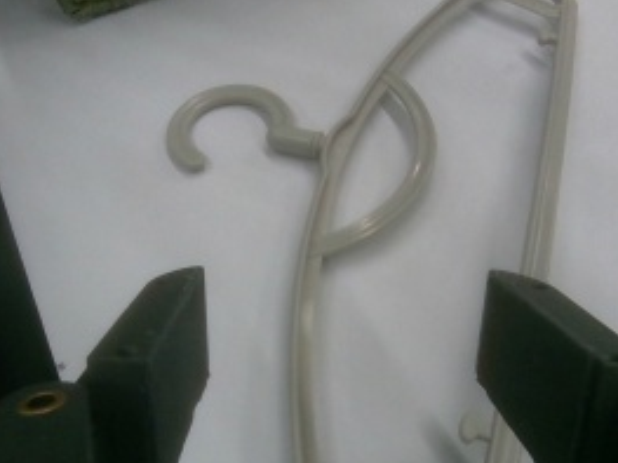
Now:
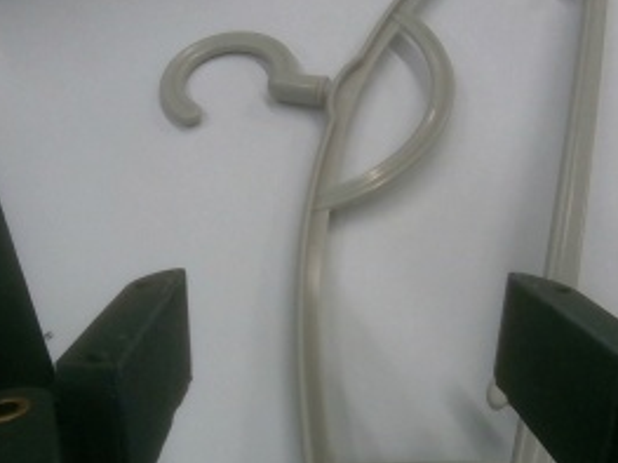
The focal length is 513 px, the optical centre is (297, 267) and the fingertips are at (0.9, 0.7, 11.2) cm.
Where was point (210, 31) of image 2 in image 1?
[214, 83]
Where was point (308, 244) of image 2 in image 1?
[302, 287]
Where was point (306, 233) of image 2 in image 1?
[301, 277]
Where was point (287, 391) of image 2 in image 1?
[282, 422]
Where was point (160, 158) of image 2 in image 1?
[166, 201]
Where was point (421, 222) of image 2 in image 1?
[405, 269]
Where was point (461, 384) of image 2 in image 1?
[438, 419]
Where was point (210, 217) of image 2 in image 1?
[212, 258]
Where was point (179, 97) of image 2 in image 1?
[185, 144]
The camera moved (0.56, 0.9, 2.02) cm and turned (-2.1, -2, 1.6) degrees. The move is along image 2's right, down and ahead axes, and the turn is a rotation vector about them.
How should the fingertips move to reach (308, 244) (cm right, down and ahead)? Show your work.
Same point in image 1: (302, 287)
Lens distortion: small
With the camera's turn undone = (302, 287) rotated by (2.1, 2, -1.6) degrees = (320, 268)
Disparity in y = 268 - 244 = 24 px
Pixels from centre = 268 - 267 = 1 px
Depth = (focal length · move down - pixels from centre · move ahead) / disparity = (513 · 0.9 - 1 · 2.02) / 24 = (461.7 - 2.02) / 24 = 459.68 / 24 = 19.2 cm
Right of the camera = (x - centre x) · depth / focal length = (308 - 297) · 19.2 / 513 = 0.4 cm
Down from the camera = (y - centre y) · depth / focal length = (244 - 267) · 19.2 / 513 = -0.9 cm
Offset = (right, down, depth) - fingertips = (0.4, -0.9, 19.2) - (0.9, 0.7, 11.2) = (-0.5, -1.6, 8.0) cm
Would the fingertips close on that exact spot? no
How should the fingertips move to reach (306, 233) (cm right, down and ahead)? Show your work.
Same point in image 1: (301, 277)
Lens distortion: small
With the camera's turn undone = (301, 277) rotated by (2.1, 2, -1.6) degrees = (319, 258)
Disparity in y = 258 - 233 = 25 px
Pixels from centre = 258 - 267 = -9 px
Depth = (focal length · move down - pixels from centre · move ahead) / disparity = (513 · 0.9 - (-9) · 2.02) / 25 = (461.7 - (-18.18)) / 25 = 479.88 / 25 = 19.2 cm
Right of the camera = (x - centre x) · depth / focal length = (306 - 297) · 19.2 / 513 = 0.3 cm
Down from the camera = (y - centre y) · depth / focal length = (233 - 267) · 19.2 / 513 = -1.3 cm
Offset = (right, down, depth) - fingertips = (0.3, -1.3, 19.2) - (0.9, 0.7, 11.2) = (-0.6, -2.0, 8.0) cm
Would the fingertips close on that exact spot? no
